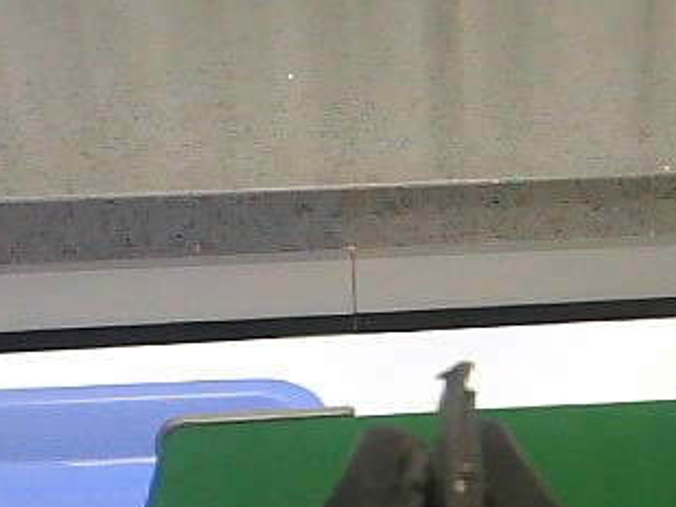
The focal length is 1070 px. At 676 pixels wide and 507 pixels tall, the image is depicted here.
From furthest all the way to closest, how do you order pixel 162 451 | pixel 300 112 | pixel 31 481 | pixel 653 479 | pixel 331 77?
1. pixel 331 77
2. pixel 300 112
3. pixel 31 481
4. pixel 162 451
5. pixel 653 479

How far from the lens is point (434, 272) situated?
1.985 feet

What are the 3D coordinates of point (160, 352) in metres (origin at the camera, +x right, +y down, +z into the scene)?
(-0.100, 0.056, 0.619)

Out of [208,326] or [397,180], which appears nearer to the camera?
[397,180]

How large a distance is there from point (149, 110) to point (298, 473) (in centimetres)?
35.6

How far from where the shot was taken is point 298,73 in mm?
761

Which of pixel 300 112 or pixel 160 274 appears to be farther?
pixel 300 112

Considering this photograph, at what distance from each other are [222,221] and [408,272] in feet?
0.351

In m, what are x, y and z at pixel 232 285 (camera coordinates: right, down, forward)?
(-0.059, 0.018, 0.613)

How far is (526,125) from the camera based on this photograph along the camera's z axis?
25.67 inches

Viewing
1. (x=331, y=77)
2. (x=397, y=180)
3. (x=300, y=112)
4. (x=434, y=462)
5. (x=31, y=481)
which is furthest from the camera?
(x=331, y=77)

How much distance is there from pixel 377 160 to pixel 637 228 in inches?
5.98

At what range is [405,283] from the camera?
60.9cm

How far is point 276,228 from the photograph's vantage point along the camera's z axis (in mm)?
591

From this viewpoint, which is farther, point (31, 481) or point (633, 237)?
point (633, 237)

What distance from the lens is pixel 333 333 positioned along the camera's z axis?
630 mm

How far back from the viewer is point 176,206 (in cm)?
58.5

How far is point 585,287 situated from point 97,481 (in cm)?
28.3

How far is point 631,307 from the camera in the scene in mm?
616

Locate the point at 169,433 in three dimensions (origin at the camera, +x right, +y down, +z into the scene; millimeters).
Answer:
(-67, 72, 437)

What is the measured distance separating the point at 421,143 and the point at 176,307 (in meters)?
0.171

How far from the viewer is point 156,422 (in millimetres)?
525

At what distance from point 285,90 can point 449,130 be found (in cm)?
13.2
